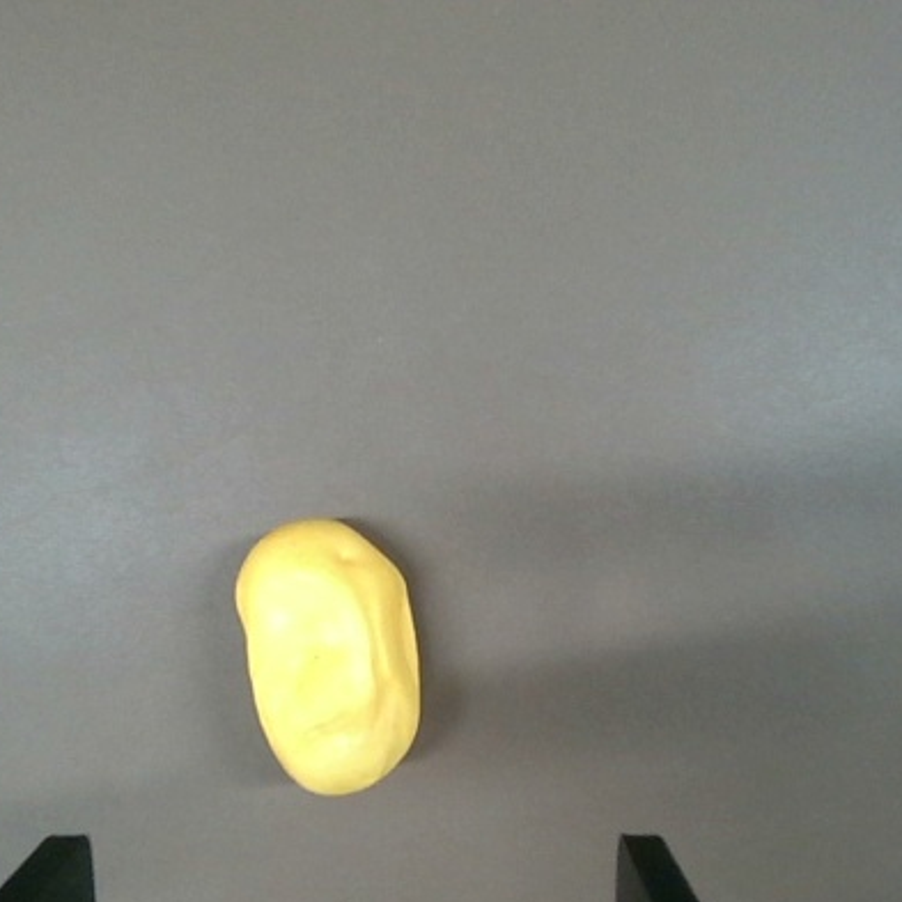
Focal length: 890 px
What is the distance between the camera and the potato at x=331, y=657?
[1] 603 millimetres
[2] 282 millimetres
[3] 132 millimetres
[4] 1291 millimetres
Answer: 2
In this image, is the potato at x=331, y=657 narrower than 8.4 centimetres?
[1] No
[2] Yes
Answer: 2
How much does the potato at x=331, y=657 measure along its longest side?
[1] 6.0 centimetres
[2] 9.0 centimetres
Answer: 2
